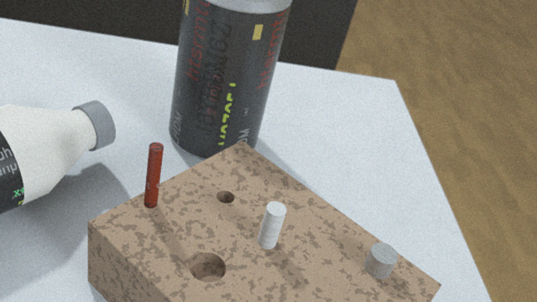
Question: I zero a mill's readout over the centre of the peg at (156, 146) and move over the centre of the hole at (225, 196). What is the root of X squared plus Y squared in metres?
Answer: 0.04

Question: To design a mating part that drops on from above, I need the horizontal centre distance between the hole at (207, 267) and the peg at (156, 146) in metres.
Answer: 0.05

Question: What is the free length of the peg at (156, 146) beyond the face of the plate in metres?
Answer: 0.04

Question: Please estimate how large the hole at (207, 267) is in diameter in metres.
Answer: 0.02

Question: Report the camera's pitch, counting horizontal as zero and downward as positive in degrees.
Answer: 37

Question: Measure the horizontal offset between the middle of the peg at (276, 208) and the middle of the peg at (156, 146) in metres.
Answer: 0.06

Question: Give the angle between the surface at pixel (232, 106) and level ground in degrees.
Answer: 90

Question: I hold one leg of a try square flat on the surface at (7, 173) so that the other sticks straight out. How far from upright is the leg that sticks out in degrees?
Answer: 63

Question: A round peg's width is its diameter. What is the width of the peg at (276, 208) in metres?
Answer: 0.01

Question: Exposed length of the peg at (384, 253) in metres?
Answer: 0.01

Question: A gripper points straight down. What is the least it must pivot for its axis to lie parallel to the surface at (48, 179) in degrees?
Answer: 1

